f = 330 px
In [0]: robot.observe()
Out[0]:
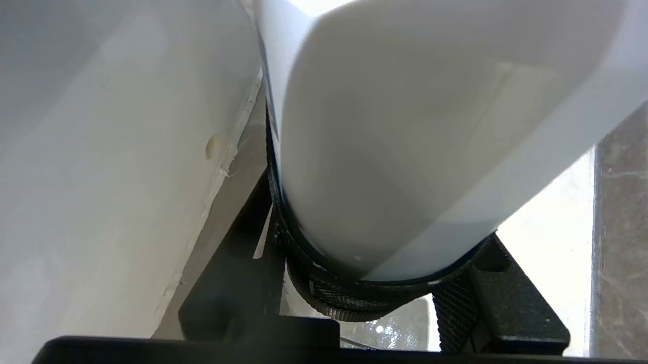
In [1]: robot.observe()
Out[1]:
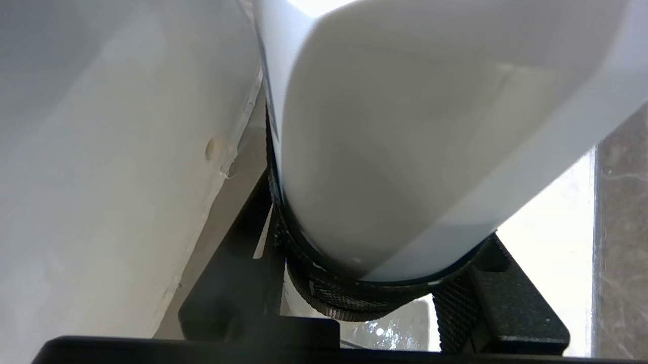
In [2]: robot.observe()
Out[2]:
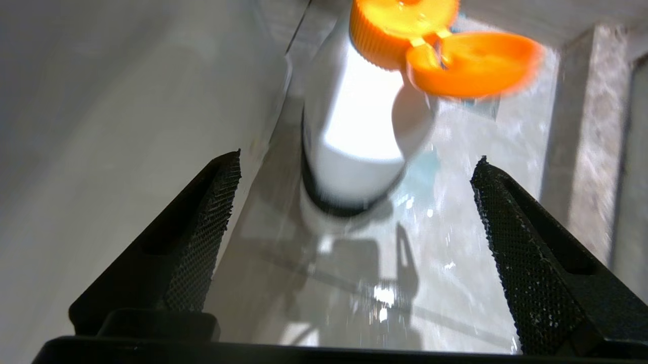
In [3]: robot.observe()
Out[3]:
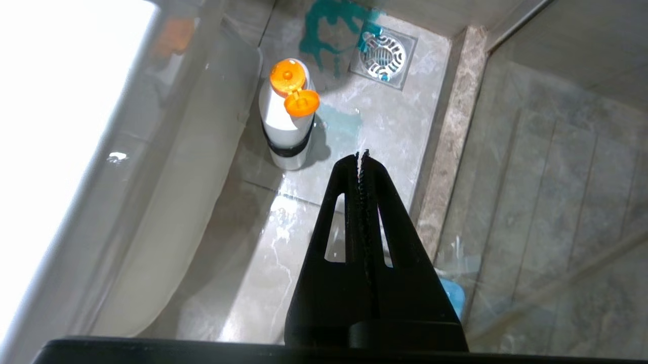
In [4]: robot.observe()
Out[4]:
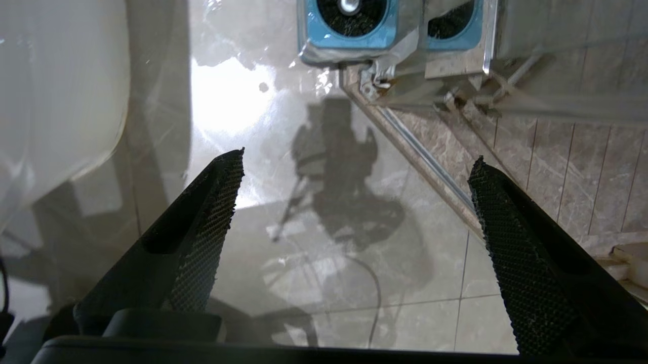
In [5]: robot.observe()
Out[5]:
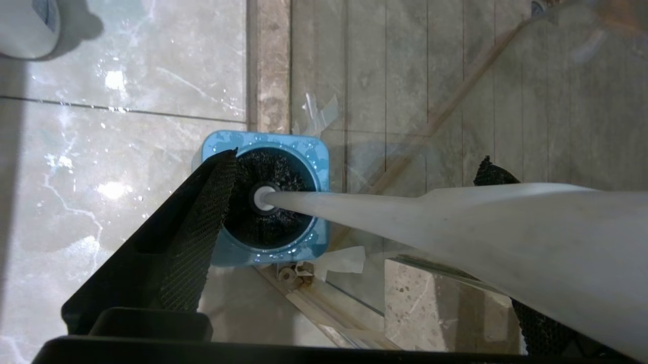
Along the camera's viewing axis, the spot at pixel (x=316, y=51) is 42.1 cm out.
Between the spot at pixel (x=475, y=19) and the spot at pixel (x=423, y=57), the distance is 16.6 cm.
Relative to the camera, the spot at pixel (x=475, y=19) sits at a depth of 59.9 cm.
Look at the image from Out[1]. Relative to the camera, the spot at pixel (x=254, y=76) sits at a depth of 27.9 cm.
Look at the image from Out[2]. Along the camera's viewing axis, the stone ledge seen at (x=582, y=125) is 34.5 cm out.
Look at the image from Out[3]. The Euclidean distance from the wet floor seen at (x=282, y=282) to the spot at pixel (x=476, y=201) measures 35.1 cm.
